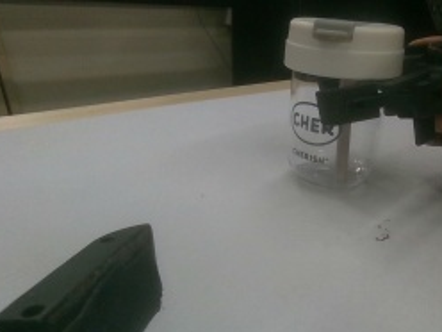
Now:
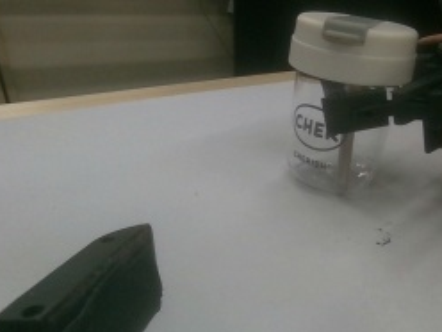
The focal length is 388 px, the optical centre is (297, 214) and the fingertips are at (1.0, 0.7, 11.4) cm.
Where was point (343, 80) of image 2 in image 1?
[334, 75]
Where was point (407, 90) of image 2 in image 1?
[395, 82]
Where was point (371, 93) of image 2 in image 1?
[362, 86]
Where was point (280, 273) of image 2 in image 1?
[284, 266]
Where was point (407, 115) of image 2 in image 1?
[396, 106]
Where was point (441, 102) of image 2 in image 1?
[427, 92]
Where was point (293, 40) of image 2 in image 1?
[287, 43]
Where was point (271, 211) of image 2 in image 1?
[273, 208]
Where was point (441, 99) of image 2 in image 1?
[427, 89]
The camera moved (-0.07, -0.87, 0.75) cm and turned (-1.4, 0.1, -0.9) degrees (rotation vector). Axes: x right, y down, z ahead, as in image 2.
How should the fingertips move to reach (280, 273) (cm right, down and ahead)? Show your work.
Same point in image 1: (284, 266)
Lens distortion: small
With the camera's turn undone = (284, 266) rotated by (1.4, -0.1, 0.9) degrees = (283, 256)
Parallax in y = 256 - 273 = -17 px
Pixels from centre = 256 - 214 = 42 px
Depth = (focal length * move down - pixels from centre * move ahead) / parallax = (388 * (-0.87) - 42 * 0.75) / (-17) = (-337.56 - 31.5) / (-17) = -369.06 / (-17) = 21.7 cm
Right of the camera = (x - centre x) * depth / focal length = (280 - 297) * 21.7 / 388 = -1.0 cm
Down from the camera = (y - centre y) * depth / focal length = (273 - 214) * 21.7 / 388 = 3.3 cm
From the fingertips = (right, down, depth) - fingertips = (-1.0, 3.3, 21.7) - (1.0, 0.7, 11.4) = (-2.0, 2.6, 10.3) cm
If I closed now, would that point be between the fingertips? no
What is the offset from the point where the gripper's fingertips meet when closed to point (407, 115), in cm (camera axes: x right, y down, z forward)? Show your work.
Same point in image 1: (396, 106)
Lens distortion: small, but the parallax is too slight for a reliable depth
Depth by eye: about 23.2 cm
Right of the camera = (x - centre x) * depth / focal length = (407 - 297) * 23.2 / 388 = 6.6 cm
Down from the camera = (y - centre y) * depth / focal length = (115 - 214) * 23.2 / 388 = -5.9 cm
From the fingertips = (right, down, depth) - fingertips = (6.6, -5.9, 23.2) - (1.0, 0.7, 11.4) = (5.6, -6.6, 11.8) cm
If I closed now, would that point be between the fingertips? no
